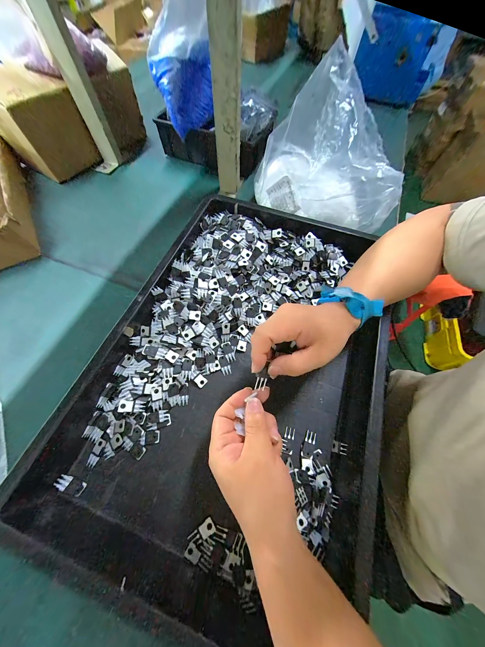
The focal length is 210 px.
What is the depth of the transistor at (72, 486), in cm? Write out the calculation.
Edge pixels: (55, 480), (83, 491)
Actual size ≈ 3.8 cm
Apparent size = √((83 − 55)² + (491 − 480)²) = 30 px
Distance = focal length × actual size / apparent size = 210 × 3.8 / 30 = 26.6 cm
